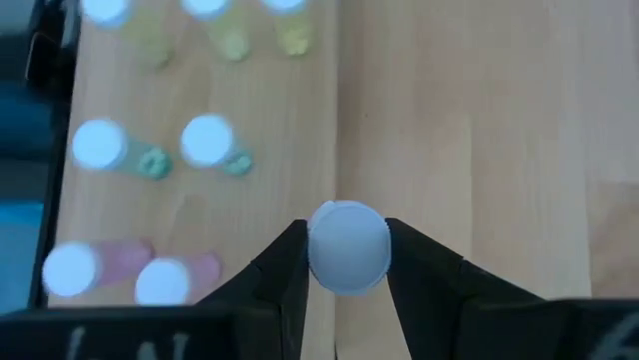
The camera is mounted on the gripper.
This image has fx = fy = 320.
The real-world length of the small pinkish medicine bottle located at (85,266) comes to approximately 66 millimetres.
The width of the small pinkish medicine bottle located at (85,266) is 23 millimetres.
